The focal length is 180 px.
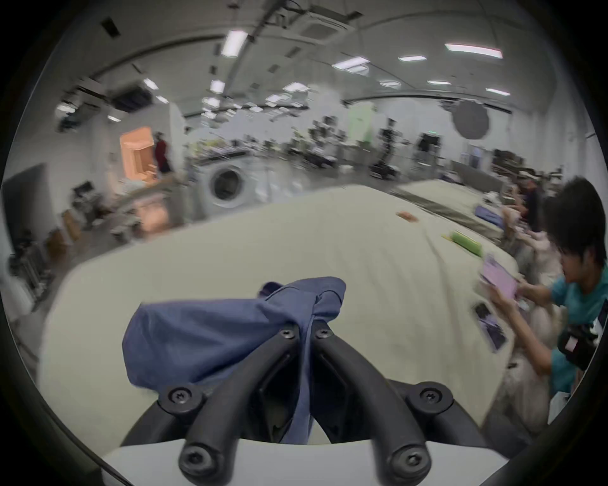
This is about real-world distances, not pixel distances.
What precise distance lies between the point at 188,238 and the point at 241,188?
147.4cm

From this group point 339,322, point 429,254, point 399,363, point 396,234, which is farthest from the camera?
point 396,234

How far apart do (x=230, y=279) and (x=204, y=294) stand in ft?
0.264

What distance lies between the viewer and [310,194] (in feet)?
3.207

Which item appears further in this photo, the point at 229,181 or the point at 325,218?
the point at 229,181

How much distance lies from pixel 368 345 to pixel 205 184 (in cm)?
200.6

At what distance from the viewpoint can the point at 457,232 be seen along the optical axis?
56.3 cm

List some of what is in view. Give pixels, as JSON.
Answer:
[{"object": "cloth", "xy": [203, 335]}]

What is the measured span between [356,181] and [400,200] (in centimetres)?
286.4

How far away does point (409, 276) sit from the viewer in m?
0.437

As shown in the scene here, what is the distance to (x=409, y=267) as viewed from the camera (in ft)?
1.533

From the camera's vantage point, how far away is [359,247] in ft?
1.813

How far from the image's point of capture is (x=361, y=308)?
36.6cm

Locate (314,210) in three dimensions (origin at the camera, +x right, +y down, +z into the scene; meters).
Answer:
(0.045, -0.147, 0.794)

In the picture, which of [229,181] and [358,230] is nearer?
[358,230]

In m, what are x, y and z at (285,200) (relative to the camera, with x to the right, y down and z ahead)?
(-0.101, -0.221, 0.911)

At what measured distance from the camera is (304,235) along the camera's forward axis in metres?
0.617

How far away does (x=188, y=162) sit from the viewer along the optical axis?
1.478 meters
